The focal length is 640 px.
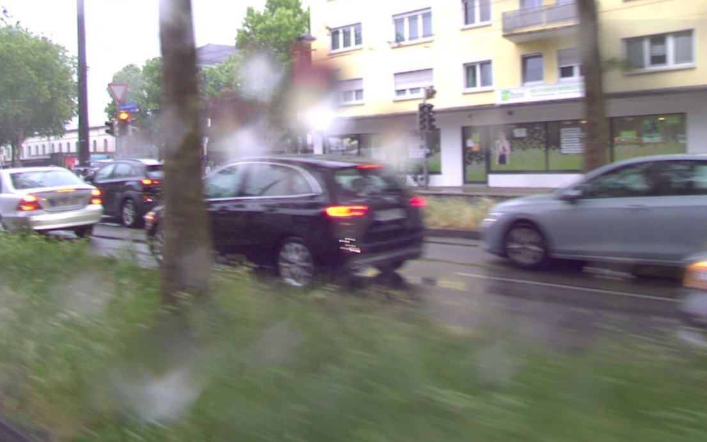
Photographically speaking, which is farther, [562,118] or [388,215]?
[562,118]

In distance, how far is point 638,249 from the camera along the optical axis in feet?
24.1

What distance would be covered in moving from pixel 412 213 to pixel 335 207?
927 mm

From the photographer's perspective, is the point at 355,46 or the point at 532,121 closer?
the point at 532,121

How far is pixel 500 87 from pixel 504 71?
0.67 m

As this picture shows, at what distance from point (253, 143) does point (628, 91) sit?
60.6 m

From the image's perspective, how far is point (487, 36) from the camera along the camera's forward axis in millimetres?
26663

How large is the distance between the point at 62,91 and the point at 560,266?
79318 millimetres

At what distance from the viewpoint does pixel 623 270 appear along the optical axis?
301 inches

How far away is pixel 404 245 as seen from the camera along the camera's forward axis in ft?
23.8

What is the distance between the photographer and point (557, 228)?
8001mm

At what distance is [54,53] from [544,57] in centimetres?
6811

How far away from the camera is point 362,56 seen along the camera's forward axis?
31.4m

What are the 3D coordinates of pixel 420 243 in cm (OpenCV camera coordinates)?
(76, 24, 729)

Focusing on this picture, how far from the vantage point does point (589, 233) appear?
25.1ft

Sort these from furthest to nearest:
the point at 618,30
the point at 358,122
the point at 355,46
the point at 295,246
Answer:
the point at 355,46 > the point at 358,122 > the point at 618,30 > the point at 295,246

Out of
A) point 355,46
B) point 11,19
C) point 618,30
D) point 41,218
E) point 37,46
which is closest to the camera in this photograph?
point 41,218

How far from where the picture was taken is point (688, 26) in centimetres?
2162

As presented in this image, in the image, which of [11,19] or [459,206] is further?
[11,19]

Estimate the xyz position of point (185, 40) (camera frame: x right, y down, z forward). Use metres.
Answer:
(-1.25, -1.30, 4.63)

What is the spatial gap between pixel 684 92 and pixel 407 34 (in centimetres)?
1256

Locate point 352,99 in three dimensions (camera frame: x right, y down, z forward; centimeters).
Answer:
(-5, -602, 3213)

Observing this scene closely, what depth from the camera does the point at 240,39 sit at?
42414mm
